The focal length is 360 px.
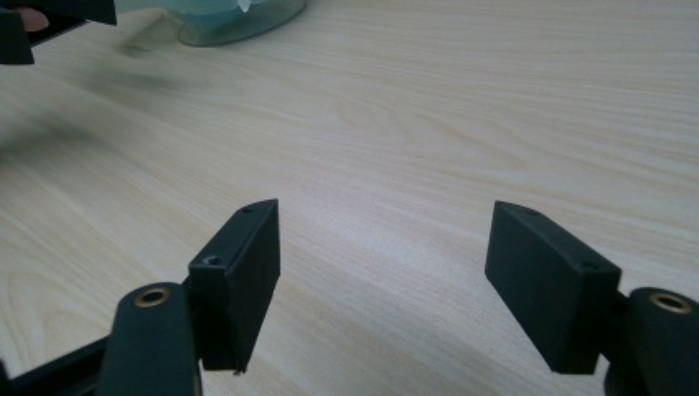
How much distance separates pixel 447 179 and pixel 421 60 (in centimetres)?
12.2

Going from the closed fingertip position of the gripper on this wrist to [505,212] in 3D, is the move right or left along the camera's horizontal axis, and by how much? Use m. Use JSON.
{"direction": "right", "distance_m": 0.031}

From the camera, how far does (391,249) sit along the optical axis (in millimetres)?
147

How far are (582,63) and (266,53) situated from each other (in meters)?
0.237

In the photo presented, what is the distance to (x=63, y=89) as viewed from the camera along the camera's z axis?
0.333 m

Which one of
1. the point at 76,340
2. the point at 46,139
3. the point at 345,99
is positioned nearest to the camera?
the point at 76,340

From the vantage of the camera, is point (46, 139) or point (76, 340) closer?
point (76, 340)

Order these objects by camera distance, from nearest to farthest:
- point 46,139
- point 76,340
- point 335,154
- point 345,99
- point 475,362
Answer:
point 475,362 < point 76,340 < point 335,154 < point 345,99 < point 46,139

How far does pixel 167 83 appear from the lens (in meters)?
0.301

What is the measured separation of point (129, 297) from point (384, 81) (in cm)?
21.1

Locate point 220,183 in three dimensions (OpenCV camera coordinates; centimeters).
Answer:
(-7.0, -0.8, 19.6)

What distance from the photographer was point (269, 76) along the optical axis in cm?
27.6

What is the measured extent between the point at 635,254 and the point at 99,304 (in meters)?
0.212

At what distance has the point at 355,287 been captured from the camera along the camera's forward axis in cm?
13.7

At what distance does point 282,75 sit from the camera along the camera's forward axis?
0.898 ft

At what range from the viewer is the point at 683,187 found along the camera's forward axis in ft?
0.469

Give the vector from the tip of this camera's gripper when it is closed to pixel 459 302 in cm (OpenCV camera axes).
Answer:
(3.0, 3.0, 1.4)

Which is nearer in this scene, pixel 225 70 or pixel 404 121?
pixel 404 121

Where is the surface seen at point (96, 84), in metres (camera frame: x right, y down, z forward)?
(-0.233, -0.104, 0.328)

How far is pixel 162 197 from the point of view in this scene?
0.643ft

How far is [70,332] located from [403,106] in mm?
197

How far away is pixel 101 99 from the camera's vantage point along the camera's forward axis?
0.302 metres

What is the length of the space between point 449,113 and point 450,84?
1.23 inches

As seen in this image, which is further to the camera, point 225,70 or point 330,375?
point 225,70

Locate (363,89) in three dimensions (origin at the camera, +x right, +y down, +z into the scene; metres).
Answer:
(0.010, -0.072, 0.238)

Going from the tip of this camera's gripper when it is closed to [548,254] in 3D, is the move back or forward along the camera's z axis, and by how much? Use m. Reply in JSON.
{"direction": "back", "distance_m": 0.038}

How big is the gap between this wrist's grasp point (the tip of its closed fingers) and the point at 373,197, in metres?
0.057
